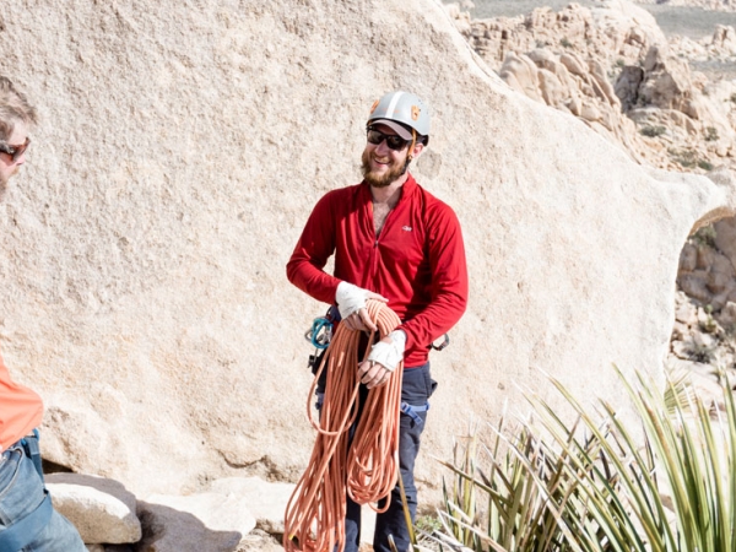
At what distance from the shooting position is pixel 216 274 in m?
3.70

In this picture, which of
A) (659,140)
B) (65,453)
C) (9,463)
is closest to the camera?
(9,463)

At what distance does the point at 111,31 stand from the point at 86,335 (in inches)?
51.5

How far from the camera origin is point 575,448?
2.76 metres

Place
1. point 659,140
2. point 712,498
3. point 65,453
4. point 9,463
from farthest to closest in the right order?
point 659,140
point 65,453
point 712,498
point 9,463

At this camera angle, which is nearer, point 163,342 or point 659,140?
point 163,342

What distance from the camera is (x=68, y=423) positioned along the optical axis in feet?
11.4

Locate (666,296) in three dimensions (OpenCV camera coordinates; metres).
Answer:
(1.37, 0.09, 4.07)

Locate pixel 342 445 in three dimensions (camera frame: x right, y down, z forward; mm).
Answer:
(-79, 532, 2703)

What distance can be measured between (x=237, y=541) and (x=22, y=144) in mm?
1942

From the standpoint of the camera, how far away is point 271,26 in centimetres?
377

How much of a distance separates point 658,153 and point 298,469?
48.3 feet

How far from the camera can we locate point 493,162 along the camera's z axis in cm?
388

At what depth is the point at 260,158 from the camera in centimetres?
376

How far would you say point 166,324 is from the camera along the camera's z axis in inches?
144

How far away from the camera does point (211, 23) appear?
3.73 metres

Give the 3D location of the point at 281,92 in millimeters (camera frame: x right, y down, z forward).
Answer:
(-380, -805, 3775)

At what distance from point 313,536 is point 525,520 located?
0.85 metres

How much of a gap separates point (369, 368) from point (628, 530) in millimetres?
788

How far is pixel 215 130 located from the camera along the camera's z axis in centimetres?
374

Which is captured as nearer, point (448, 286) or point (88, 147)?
point (448, 286)

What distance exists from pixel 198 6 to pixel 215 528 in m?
2.18

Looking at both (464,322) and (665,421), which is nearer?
(665,421)
